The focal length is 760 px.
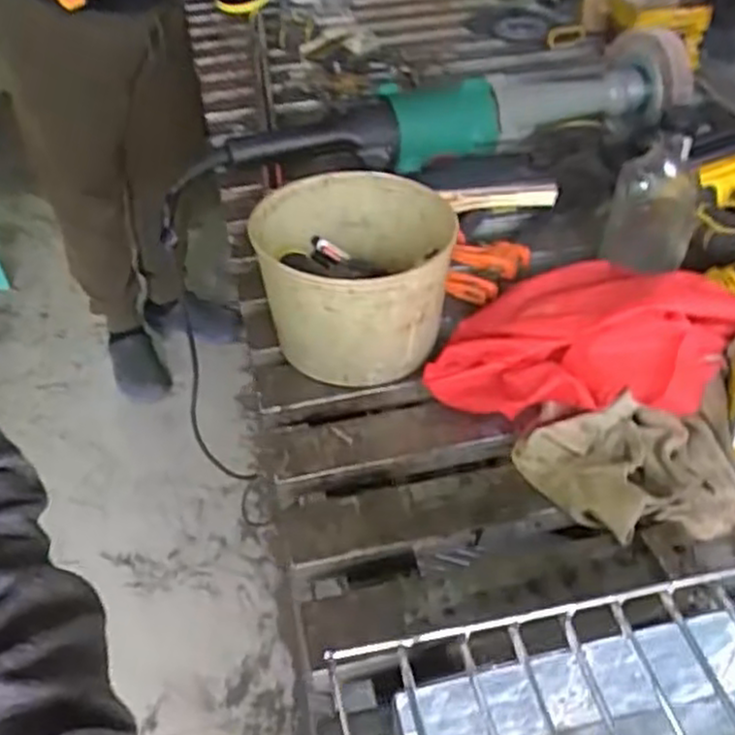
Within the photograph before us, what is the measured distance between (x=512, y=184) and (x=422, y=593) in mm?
446

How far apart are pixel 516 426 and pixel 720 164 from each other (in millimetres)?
359

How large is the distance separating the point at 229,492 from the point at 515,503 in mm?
1214

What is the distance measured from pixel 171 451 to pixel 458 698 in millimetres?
1570

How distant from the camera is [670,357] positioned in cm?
54.6

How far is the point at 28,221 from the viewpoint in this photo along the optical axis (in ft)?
7.802

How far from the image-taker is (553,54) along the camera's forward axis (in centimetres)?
116.0

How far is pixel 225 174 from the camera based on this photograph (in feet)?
2.817

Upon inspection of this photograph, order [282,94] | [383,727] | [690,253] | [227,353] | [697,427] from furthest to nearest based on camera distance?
[227,353] → [282,94] → [690,253] → [697,427] → [383,727]

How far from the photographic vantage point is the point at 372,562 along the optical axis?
0.520 metres

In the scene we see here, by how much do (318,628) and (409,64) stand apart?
0.872 m

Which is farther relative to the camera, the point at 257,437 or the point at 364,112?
the point at 257,437

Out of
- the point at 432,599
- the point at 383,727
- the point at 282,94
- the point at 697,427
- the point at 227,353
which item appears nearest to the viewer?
the point at 383,727

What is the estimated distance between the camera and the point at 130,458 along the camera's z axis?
1806mm

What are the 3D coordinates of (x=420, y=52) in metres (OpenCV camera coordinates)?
(0.081, -0.483, 1.163)

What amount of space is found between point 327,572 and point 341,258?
0.282 m

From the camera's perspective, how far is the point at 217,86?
1.101 meters

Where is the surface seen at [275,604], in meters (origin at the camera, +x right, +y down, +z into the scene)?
(-0.176, 0.455, 1.455)

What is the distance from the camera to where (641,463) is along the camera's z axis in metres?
0.521

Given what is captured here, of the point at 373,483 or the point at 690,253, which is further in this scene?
the point at 690,253

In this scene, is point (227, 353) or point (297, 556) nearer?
point (297, 556)

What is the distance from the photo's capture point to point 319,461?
1.875 feet

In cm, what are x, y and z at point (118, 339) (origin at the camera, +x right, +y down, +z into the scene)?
(-63.2, -7.0, 192.5)
